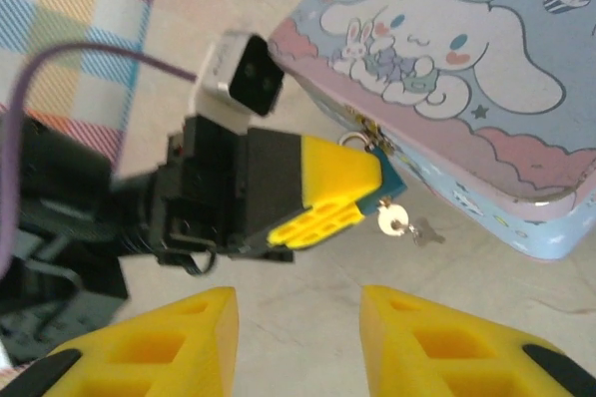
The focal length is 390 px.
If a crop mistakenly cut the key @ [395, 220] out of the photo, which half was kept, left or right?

Left.

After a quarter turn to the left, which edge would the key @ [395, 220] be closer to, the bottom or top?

Top.

